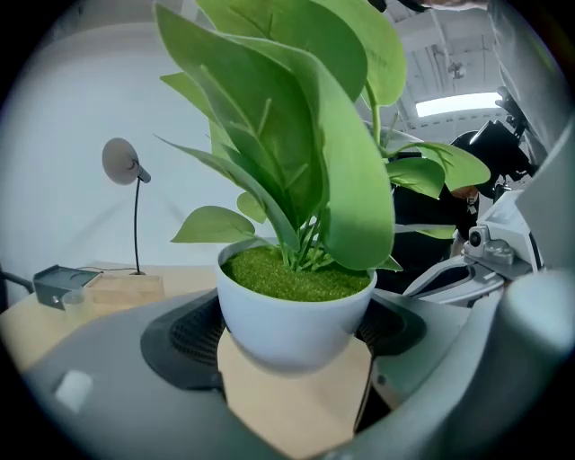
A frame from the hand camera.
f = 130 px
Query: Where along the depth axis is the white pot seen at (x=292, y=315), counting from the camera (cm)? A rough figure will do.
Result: 6 centimetres
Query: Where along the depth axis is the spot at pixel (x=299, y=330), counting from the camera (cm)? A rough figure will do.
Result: 6 centimetres
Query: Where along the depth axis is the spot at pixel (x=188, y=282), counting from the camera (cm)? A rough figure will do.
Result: 46 centimetres
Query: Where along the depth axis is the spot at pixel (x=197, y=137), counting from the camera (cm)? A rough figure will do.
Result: 64 centimetres
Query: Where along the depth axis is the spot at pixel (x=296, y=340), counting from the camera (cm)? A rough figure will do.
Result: 6 centimetres
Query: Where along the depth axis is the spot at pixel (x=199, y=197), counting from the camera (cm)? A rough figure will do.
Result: 68 centimetres
